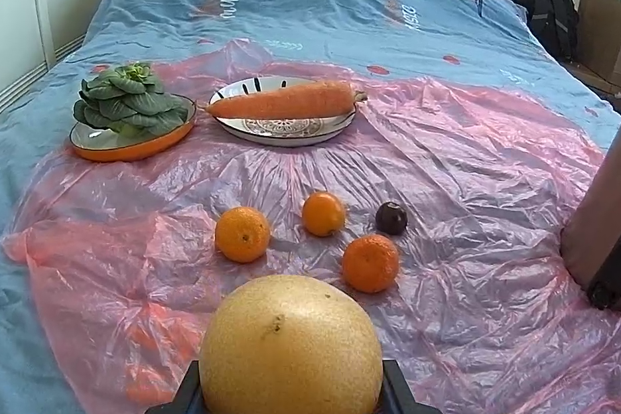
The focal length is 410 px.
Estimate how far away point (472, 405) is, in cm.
23.8
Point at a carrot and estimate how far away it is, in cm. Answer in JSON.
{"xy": [288, 101], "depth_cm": 46.6}
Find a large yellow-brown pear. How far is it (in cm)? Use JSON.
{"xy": [292, 366], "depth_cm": 9.1}
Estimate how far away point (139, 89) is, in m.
0.427
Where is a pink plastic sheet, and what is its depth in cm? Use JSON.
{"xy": [454, 190], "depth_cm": 38.4}
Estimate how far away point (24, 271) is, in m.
0.307
